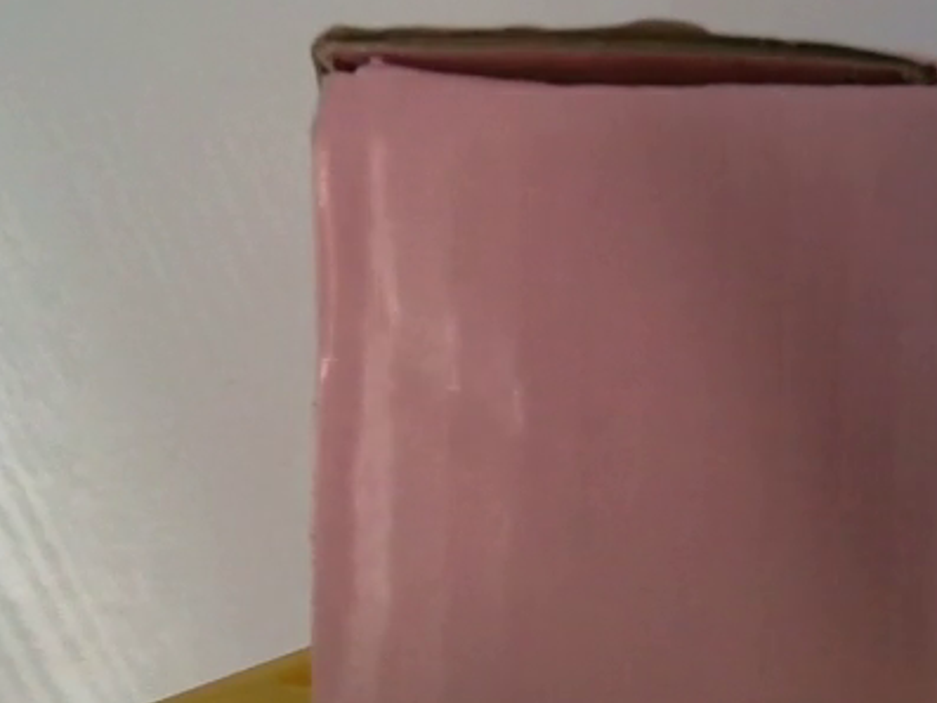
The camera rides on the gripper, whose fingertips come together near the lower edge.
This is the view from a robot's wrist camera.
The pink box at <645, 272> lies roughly 5 cm from the fingertips.
